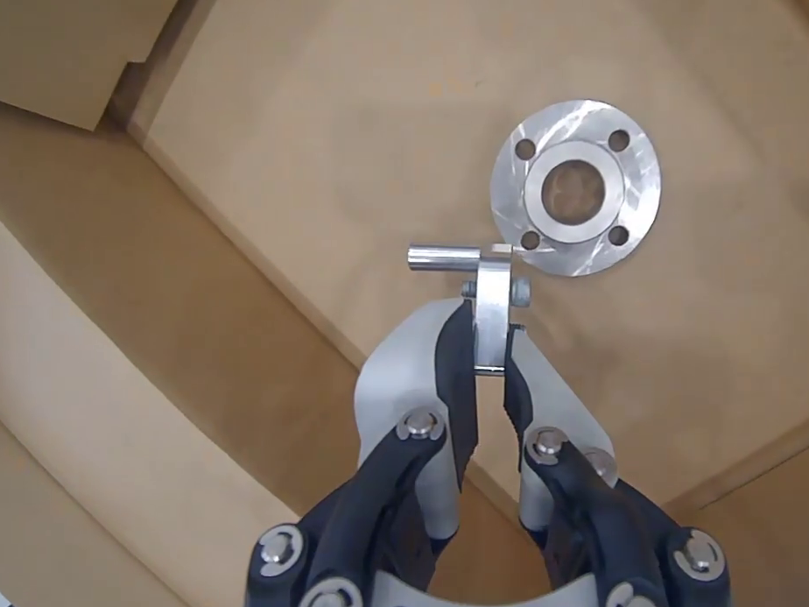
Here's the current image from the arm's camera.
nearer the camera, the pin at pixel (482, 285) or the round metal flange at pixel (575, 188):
The pin.
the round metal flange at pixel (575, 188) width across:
2.3 in.
